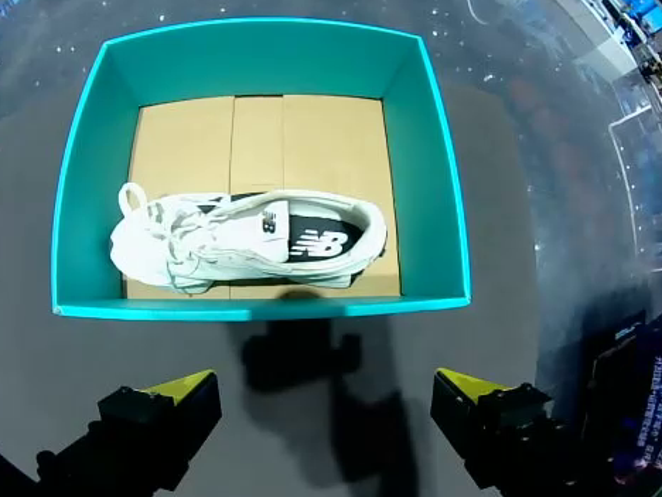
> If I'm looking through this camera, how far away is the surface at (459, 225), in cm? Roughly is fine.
The depth is 25 centimeters.
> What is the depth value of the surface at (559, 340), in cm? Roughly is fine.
Close to 133 centimeters.
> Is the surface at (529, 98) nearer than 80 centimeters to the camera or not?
No.
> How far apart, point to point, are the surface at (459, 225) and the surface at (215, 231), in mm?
212 millimeters
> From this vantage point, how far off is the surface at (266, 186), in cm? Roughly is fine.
It's roughly 36 centimeters from the lens.
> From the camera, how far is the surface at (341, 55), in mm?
308 millimeters or so.
